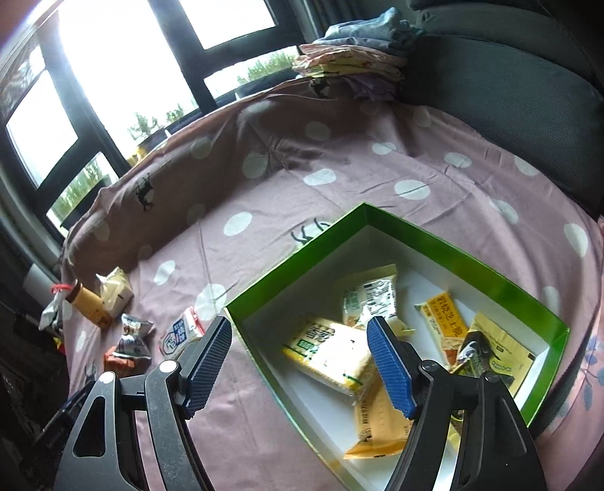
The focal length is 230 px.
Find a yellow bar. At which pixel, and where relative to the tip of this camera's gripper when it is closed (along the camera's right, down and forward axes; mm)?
(441, 321), offset (146, 29, 75)

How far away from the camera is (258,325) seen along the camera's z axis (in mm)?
269

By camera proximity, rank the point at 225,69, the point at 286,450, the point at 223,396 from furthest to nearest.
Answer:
the point at 225,69
the point at 223,396
the point at 286,450

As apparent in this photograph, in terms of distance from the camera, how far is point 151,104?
907 millimetres

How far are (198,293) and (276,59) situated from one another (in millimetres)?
1464

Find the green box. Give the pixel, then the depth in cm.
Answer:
(467,266), 18.4 cm

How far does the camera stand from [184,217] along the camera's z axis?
0.597m

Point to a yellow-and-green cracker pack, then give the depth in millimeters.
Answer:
[328, 351], 203 millimeters

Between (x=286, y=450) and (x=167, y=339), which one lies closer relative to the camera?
(x=286, y=450)

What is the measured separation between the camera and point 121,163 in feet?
3.047

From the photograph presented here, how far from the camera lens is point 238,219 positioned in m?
0.490

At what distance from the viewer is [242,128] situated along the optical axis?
55.9cm

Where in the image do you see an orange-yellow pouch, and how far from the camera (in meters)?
(377, 422), 0.147 meters

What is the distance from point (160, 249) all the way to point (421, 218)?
2.027ft

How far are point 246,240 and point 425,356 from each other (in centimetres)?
35.4

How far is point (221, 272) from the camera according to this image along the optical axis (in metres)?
0.399

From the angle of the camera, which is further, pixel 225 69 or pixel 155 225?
pixel 225 69

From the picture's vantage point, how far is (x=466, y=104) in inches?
15.23

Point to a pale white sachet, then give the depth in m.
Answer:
(372, 298), 0.243 m

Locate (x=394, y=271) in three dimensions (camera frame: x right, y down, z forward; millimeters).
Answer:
(110, 16, 258)

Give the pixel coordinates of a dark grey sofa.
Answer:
[509,94]

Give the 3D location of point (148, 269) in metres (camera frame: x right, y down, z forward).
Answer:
(-0.389, 0.029, 0.507)

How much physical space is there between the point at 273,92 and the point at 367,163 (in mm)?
361
